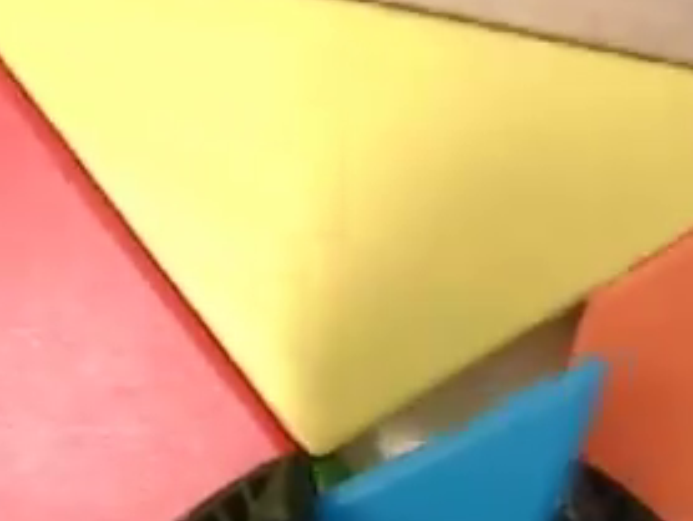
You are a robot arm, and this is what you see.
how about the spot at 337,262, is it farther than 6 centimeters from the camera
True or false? true
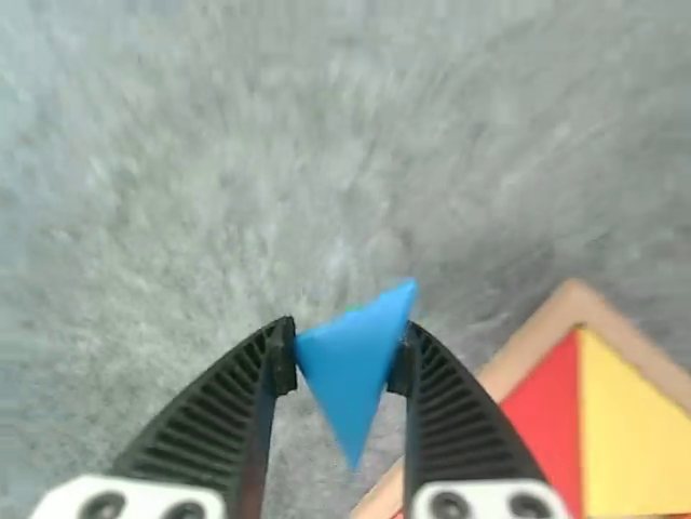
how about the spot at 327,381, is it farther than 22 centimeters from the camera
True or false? false
